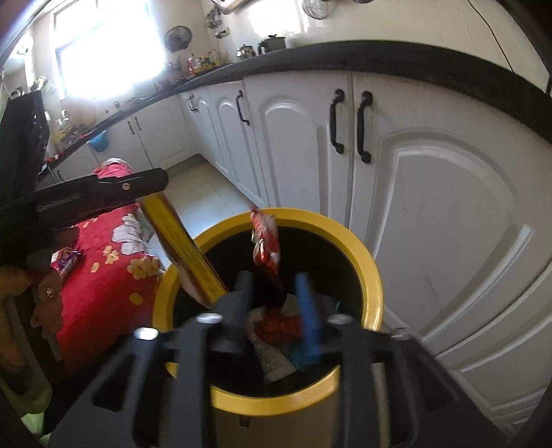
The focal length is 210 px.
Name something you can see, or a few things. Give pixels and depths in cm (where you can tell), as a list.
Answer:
- yellow-rimmed bin [371, 272]: 20.9 cm
- red wrapper [266, 245]
- yellow packet [183, 248]: 15.1 cm

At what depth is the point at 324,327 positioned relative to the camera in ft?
0.246

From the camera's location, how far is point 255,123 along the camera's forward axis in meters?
0.602

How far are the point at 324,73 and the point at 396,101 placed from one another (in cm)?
14.7

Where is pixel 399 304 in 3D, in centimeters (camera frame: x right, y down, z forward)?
(30.4, 19.1, 42.3)

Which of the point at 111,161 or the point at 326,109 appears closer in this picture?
the point at 326,109

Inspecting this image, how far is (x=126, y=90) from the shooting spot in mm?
1365

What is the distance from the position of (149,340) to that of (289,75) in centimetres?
47.6

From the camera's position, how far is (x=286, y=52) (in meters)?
0.296

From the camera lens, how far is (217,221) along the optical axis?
3.737 ft

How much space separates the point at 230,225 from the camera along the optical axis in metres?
0.312

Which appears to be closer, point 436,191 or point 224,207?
point 436,191

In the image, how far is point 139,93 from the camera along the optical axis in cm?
145.9

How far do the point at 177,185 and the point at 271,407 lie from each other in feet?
5.450

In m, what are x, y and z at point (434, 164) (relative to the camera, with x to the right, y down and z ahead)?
(0.220, -0.086, 0.221)

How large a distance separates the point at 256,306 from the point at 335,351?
37.3 centimetres

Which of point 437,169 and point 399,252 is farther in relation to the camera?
point 399,252

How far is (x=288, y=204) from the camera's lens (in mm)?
703
